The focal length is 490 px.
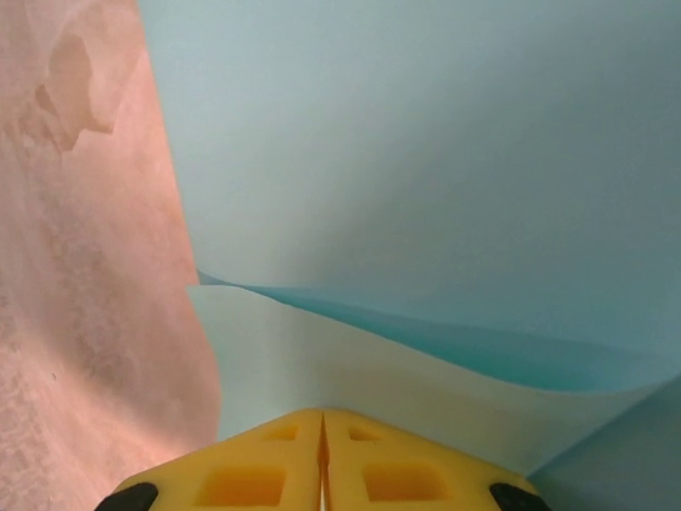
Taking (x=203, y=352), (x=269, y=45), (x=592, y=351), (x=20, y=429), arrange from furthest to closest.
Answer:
1. (x=20, y=429)
2. (x=203, y=352)
3. (x=269, y=45)
4. (x=592, y=351)

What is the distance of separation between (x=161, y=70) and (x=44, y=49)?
0.058m

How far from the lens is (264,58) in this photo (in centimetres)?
8.1

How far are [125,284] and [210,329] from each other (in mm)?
39

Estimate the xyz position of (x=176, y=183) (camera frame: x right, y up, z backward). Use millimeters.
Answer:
(-36, 16, -106)

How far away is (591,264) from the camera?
0.186 feet

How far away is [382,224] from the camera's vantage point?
74mm

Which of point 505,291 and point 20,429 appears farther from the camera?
point 20,429

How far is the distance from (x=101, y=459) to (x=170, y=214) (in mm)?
129

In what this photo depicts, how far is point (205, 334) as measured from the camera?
0.375 ft

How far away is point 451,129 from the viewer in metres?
0.063

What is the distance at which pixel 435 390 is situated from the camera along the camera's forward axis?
0.075 metres

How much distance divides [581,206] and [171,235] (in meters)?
0.088

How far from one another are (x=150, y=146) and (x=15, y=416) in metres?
0.243

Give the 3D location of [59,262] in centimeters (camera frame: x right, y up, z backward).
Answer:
(-9.6, -0.3, -16.4)

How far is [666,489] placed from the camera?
0.189 feet

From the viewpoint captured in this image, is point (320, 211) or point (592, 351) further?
point (320, 211)

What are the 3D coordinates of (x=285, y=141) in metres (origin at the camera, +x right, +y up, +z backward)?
(-0.009, 0.019, -0.082)

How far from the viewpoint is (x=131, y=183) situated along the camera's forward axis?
0.389ft

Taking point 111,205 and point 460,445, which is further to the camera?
point 111,205

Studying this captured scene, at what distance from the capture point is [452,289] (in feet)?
0.225

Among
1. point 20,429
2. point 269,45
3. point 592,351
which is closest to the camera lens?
point 592,351

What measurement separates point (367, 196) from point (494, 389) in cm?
3.3
